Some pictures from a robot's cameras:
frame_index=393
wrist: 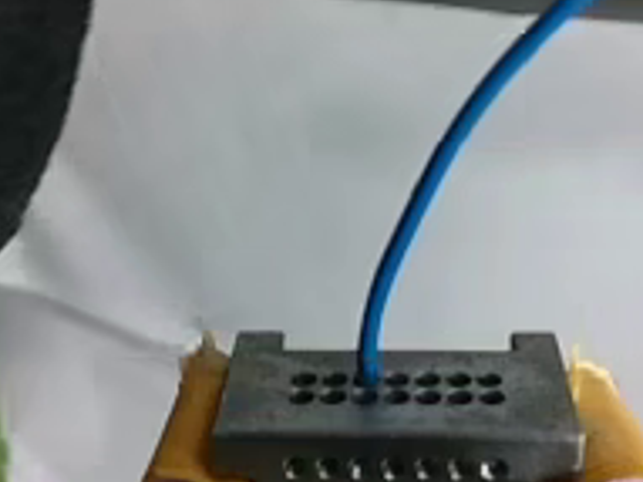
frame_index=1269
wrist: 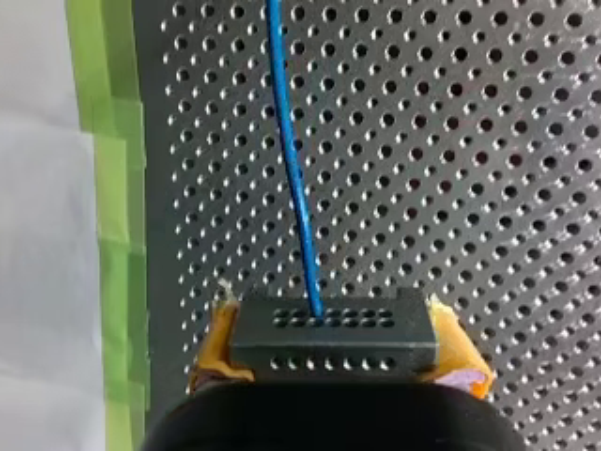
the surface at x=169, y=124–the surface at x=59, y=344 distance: 23.5 centimetres
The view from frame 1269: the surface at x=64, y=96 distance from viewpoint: 41.9 centimetres
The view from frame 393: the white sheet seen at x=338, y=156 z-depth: 41.2 centimetres
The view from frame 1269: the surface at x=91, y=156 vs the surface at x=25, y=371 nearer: the surface at x=91, y=156
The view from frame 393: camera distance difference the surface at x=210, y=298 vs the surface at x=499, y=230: 9.2 centimetres
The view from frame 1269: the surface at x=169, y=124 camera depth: 40.3 centimetres
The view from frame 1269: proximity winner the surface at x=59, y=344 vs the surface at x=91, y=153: the surface at x=91, y=153
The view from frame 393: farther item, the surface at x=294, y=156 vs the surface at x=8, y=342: the surface at x=8, y=342
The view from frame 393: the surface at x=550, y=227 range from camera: 37.2 centimetres
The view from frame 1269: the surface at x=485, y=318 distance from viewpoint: 38.5 centimetres
